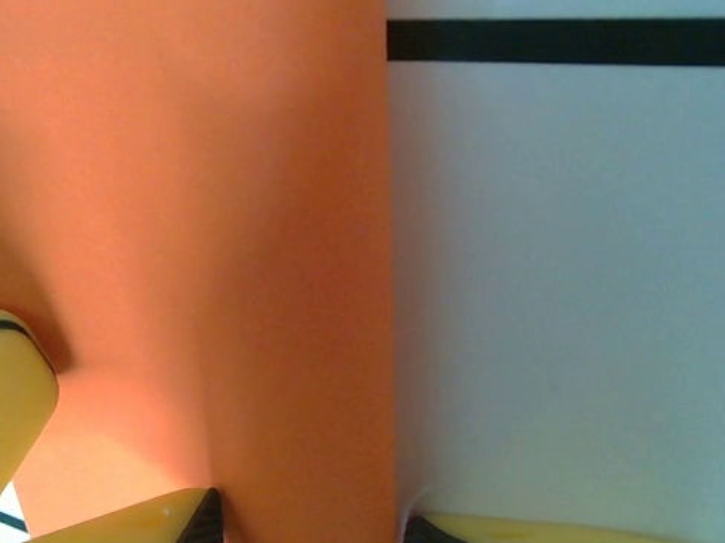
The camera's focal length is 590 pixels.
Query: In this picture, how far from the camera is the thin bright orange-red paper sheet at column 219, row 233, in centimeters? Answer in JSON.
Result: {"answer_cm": 7.2}
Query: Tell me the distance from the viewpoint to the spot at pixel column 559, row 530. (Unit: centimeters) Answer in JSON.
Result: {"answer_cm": 7.3}
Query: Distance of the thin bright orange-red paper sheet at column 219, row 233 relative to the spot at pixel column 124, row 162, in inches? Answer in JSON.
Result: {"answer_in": 0.6}
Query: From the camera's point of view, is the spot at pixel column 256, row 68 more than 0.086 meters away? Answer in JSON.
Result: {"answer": false}
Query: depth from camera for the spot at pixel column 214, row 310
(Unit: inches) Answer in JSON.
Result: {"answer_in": 3.0}
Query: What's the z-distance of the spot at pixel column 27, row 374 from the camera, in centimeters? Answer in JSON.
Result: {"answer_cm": 8.7}
